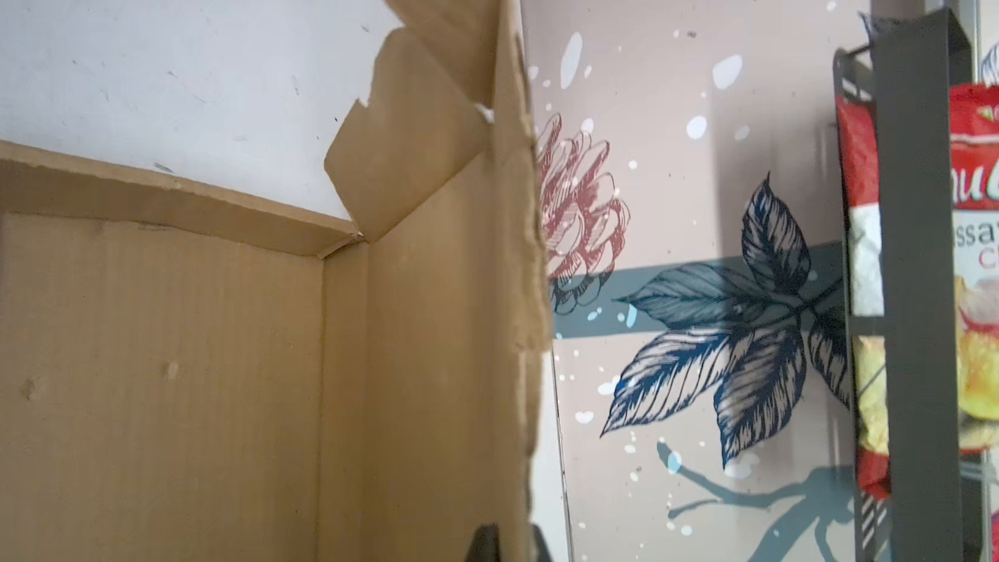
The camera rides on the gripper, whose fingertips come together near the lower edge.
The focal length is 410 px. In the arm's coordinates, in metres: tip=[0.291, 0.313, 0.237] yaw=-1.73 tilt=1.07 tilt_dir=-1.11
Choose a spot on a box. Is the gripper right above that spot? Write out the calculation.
Box: pixel (155, 397)
Going straight down, the gripper lands at: (195, 445)
Error right in the image ≈ -0.015 m
Error up in the image ≈ 0.022 m
Image right, in the arm's axes = (cos(yaw), sin(yaw)) = (cos(-1.73), sin(-1.73)) = (-0.159, -0.987)
Image up, in the arm's axes = (-sin(yaw), cos(yaw)) = (0.987, -0.159)
Move = error right · image right + error up · image up = -0.015 · (-0.159, -0.987) + 0.022 · (0.987, -0.159) = (0.024, 0.011) m
Goal = tip + move = (0.291, 0.313) + (0.024, 0.011) = (0.315, 0.324) m
Length of the move = √(0.024² + 0.011²) = 0.026 m
Lined up (within 0.02 m)? 0.026 ≥ 0.02, so no
